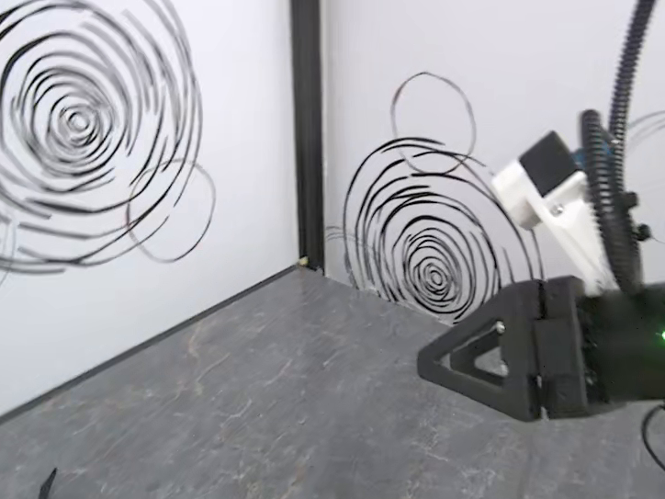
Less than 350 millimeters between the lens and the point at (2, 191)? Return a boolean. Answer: false
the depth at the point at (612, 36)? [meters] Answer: 0.596
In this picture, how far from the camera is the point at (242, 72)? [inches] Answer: 31.3
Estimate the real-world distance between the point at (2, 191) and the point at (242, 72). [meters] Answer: 0.310
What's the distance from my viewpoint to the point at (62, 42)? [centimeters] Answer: 63.1
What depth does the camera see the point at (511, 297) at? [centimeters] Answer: 31.3
